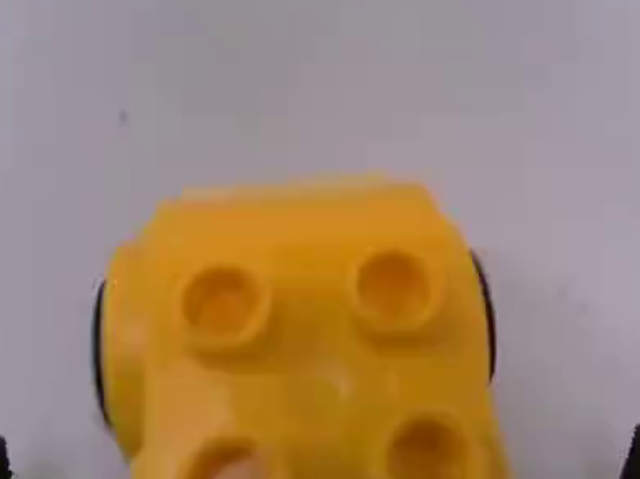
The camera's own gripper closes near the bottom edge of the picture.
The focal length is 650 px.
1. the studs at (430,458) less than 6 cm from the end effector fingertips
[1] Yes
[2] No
1
